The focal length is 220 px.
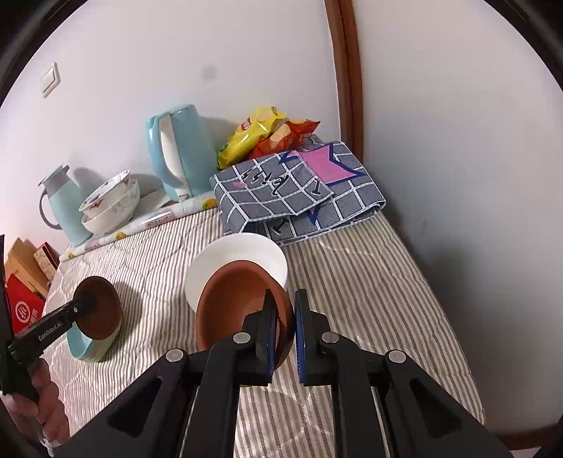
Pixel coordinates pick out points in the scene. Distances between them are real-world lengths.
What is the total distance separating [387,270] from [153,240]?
16.87 inches

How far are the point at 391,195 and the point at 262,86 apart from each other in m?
0.427

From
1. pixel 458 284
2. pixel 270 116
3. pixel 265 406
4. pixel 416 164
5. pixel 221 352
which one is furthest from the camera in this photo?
pixel 270 116

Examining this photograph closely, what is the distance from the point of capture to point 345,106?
48.3cm

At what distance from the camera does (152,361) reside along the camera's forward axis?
0.220 metres

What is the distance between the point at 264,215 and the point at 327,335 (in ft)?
0.763

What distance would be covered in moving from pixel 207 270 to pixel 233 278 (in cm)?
15.1

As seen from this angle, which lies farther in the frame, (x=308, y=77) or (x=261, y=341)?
(x=308, y=77)

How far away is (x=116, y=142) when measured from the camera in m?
0.417

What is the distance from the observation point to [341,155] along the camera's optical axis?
36.9 centimetres

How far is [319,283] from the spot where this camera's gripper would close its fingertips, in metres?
0.153

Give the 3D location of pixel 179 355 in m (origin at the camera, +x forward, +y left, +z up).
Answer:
(0.065, 0.039, -0.042)

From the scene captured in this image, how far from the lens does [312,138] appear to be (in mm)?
532

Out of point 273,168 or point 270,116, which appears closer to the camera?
point 273,168

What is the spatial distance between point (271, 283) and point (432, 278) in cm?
43.6

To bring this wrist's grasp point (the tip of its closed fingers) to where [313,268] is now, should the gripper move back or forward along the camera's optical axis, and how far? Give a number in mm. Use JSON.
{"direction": "forward", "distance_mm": 164}

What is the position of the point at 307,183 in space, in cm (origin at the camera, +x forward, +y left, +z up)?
(35.5, -3.6, 9.6)

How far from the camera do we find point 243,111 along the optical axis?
479 millimetres

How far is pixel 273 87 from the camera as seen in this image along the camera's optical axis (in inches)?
17.71

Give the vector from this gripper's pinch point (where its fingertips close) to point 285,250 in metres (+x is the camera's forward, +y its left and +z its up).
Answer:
(0.191, 0.002, 0.021)

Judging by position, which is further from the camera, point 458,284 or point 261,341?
point 458,284

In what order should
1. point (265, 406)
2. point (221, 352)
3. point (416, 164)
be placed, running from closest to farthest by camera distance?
1. point (221, 352)
2. point (265, 406)
3. point (416, 164)

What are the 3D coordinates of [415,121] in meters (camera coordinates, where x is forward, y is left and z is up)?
(0.309, -0.244, 0.223)

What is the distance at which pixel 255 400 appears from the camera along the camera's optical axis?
18.5 centimetres

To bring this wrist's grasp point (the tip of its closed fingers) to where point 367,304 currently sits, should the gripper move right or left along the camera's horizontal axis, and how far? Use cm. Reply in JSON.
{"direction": "right", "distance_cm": 9.9}

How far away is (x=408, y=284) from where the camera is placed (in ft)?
0.829
